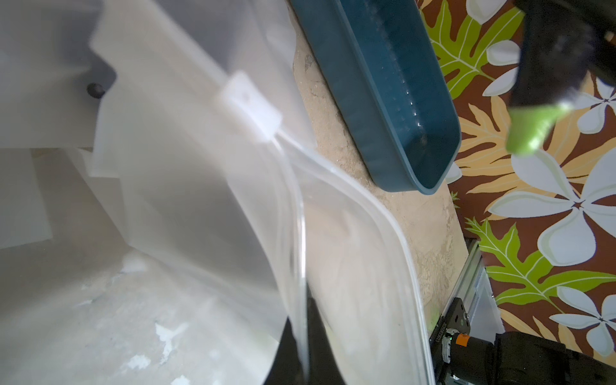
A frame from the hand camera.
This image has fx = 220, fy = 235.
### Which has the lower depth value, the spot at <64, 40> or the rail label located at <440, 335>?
the spot at <64, 40>

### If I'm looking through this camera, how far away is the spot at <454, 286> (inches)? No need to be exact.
18 in

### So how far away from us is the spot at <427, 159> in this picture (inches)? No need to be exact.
15 in

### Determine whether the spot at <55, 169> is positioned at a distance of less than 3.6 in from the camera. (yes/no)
no

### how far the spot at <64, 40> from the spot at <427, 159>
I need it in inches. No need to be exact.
17 in

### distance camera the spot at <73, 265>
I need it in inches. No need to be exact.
5 in

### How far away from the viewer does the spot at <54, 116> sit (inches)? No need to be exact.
5 in

